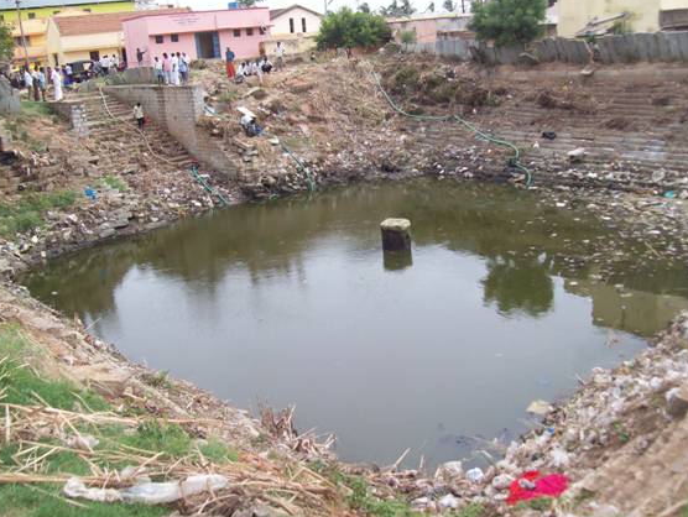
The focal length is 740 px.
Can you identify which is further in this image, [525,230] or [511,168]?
[511,168]

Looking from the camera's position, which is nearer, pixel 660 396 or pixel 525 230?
pixel 660 396

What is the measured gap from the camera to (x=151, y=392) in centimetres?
708

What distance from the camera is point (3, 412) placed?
542cm

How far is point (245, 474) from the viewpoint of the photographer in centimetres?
508

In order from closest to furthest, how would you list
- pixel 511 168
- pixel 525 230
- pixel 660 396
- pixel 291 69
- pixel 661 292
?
pixel 660 396
pixel 661 292
pixel 525 230
pixel 511 168
pixel 291 69

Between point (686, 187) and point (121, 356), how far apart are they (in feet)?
33.7

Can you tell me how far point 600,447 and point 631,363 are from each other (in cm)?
199

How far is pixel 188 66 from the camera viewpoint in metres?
21.5

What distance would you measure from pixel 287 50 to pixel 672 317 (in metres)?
20.1

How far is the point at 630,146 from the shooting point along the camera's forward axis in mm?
15232

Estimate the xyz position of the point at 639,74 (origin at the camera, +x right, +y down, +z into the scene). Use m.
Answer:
(6.59, -4.10, 16.34)

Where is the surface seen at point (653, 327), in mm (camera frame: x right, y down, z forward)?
(3847, 852, 9111)

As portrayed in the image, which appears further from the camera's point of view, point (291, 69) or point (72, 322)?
point (291, 69)

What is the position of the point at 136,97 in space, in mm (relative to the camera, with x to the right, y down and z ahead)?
(-5505, -4291, 19609)

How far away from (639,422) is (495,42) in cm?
1579

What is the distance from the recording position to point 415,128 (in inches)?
781

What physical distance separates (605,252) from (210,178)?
32.5 ft

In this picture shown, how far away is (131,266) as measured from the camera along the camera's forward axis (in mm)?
13925

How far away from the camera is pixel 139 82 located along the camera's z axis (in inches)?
795

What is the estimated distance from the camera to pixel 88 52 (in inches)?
1303

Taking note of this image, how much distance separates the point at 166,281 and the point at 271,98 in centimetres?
813

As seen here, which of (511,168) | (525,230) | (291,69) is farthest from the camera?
(291,69)
